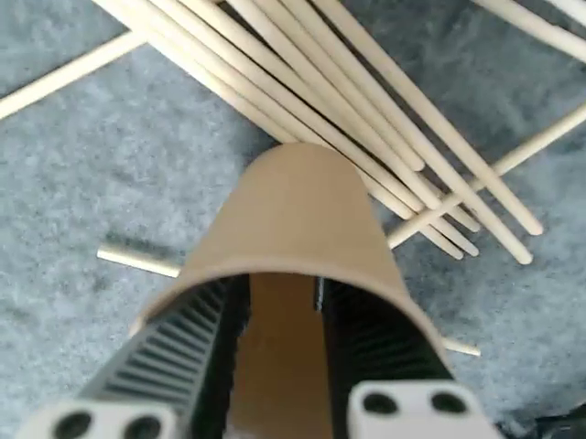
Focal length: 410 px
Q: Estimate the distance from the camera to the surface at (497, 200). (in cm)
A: 17.8 cm
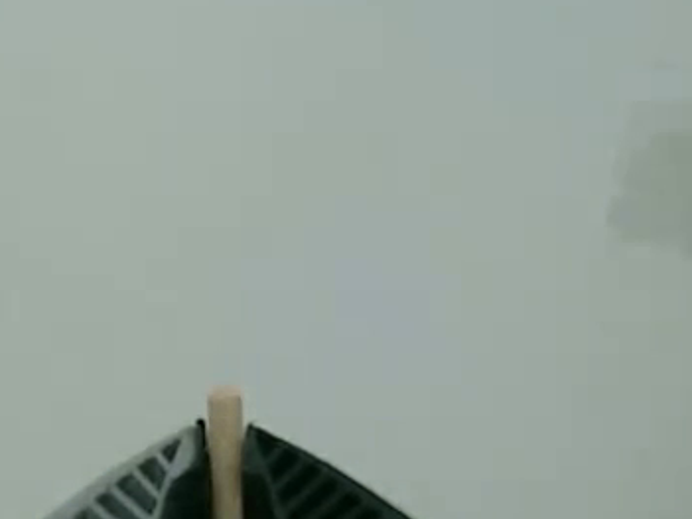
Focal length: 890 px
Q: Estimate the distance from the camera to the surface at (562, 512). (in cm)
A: 37.7 cm
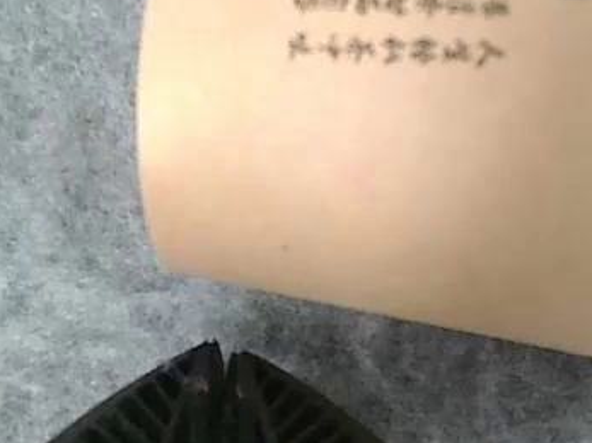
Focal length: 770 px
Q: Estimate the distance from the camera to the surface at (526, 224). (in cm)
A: 8.5 cm
